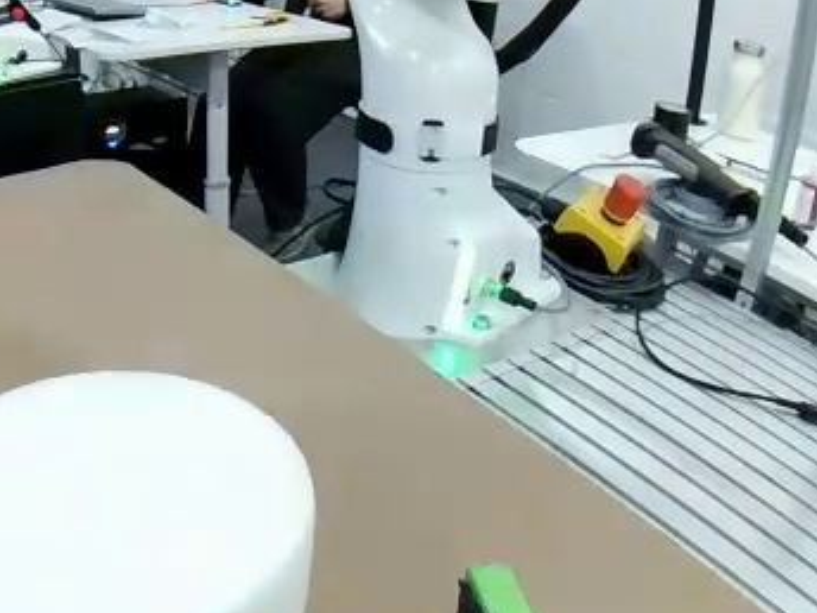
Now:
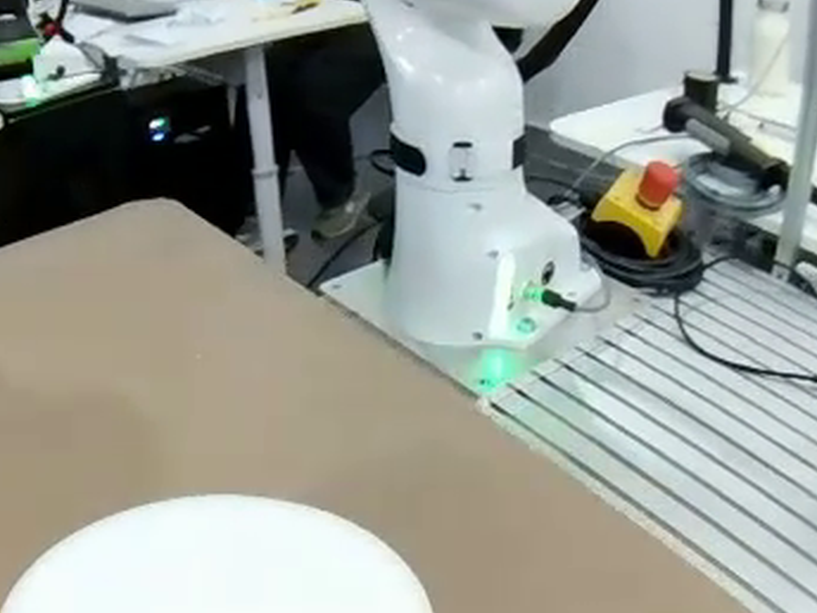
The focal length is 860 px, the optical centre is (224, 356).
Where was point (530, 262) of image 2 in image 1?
[491, 256]
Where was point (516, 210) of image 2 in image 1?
[481, 200]
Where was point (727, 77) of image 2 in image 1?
[697, 118]
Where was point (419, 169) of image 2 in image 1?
[385, 146]
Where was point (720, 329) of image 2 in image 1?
[682, 347]
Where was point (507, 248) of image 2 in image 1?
[468, 238]
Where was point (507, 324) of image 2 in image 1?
[461, 319]
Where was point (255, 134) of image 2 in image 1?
[211, 142]
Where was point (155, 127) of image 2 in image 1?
[111, 133]
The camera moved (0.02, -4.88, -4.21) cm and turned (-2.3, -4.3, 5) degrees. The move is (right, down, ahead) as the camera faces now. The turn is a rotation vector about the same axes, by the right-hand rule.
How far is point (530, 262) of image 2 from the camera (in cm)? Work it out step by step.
Match in image 1: (491, 256)
Lens distortion: too large to triangulate
Estimated depth ≈ 71.5 cm
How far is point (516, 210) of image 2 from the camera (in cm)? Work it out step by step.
Match in image 1: (481, 200)
Lens distortion: too large to triangulate
Estimated depth ≈ 69.2 cm
